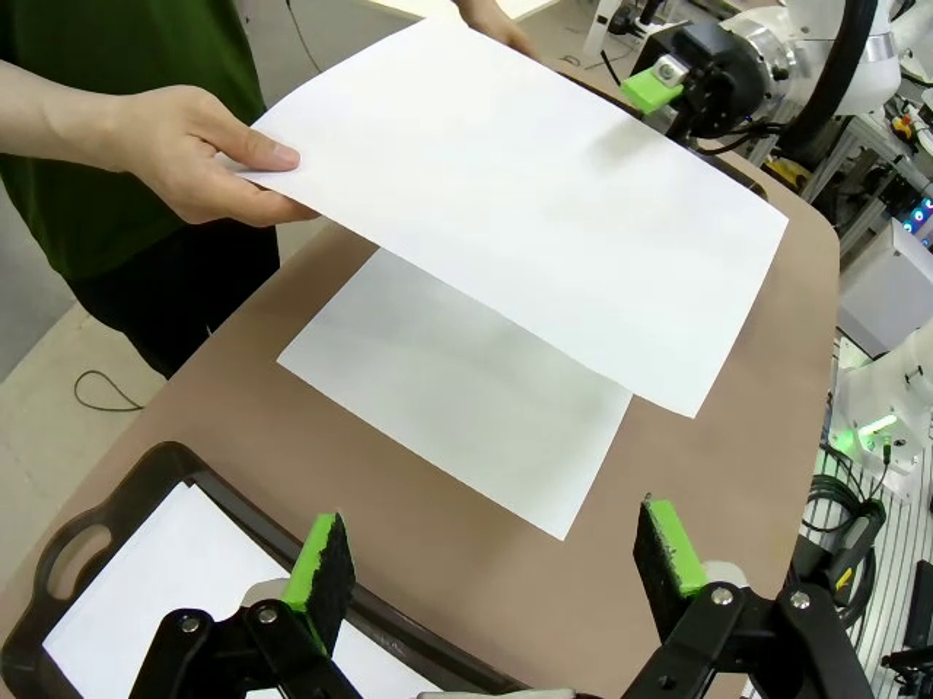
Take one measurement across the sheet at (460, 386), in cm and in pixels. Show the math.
Actual size ≈ 29.3 cm
Edge pixels: (326, 306), (597, 468)
Apparent size = sqrt((597 - 326)^2 + (468 - 306)^2) = 316 px
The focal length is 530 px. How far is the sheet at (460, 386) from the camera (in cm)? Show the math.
Depth = focal length * actual size / apparent size = 530 * 29.3 / 316 = 49.1 cm
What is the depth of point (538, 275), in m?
0.276
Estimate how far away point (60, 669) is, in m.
0.277
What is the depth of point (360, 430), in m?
0.438
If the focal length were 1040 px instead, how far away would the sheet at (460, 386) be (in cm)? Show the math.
Depth = focal length * actual size / apparent size = 1040 * 29.3 / 316 = 96.4 cm
